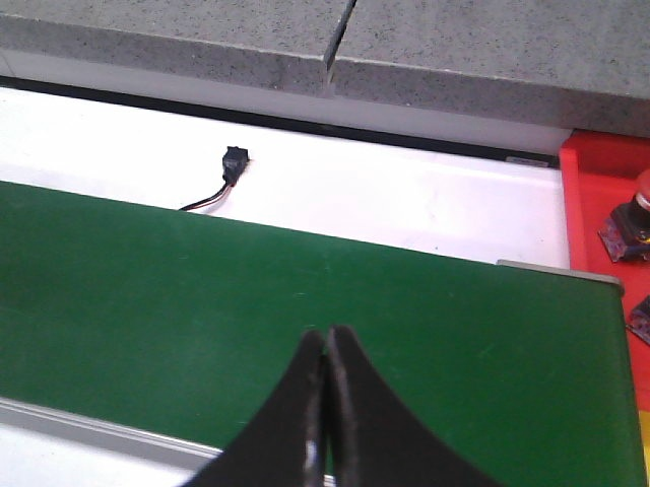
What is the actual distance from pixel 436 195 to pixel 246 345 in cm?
24.0

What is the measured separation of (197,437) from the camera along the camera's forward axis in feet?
0.868

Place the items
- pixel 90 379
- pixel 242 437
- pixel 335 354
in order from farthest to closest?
pixel 90 379
pixel 335 354
pixel 242 437

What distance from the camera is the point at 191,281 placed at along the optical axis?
0.323 meters

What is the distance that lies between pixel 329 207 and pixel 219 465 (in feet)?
1.275

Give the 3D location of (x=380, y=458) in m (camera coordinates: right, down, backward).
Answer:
(0.008, 0.029, -0.065)

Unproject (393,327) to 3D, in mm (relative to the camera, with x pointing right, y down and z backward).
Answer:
(43, 57, -301)

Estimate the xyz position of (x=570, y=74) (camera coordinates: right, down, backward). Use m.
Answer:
(0.200, -0.127, -0.407)

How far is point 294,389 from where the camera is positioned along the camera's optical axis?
0.279 ft

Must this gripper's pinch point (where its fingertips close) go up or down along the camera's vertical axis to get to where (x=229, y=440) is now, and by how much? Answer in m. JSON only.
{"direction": "down", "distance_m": 0.077}

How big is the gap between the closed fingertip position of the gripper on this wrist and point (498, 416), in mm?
189

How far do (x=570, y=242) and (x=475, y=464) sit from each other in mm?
202

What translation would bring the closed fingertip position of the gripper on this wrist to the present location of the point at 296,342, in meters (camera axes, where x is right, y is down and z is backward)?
(-0.018, 0.034, -0.180)

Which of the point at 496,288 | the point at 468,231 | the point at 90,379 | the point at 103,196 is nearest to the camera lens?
the point at 90,379

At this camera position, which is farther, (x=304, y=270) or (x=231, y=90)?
(x=231, y=90)

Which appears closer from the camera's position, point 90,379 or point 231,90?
point 90,379

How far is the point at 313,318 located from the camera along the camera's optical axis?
305 millimetres

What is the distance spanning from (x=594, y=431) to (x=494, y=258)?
17.1cm

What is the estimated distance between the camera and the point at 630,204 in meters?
0.379

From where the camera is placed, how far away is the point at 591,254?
0.409 meters

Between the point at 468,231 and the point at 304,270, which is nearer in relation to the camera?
the point at 304,270

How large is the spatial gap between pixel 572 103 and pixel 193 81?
34.6cm

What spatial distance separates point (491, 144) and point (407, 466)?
0.458 meters

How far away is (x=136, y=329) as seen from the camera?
0.996 feet

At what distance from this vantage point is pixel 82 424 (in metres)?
0.276

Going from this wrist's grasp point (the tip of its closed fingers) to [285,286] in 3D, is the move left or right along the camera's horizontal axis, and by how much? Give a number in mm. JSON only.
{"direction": "left", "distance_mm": 26}

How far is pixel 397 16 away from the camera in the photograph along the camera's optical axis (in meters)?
0.467
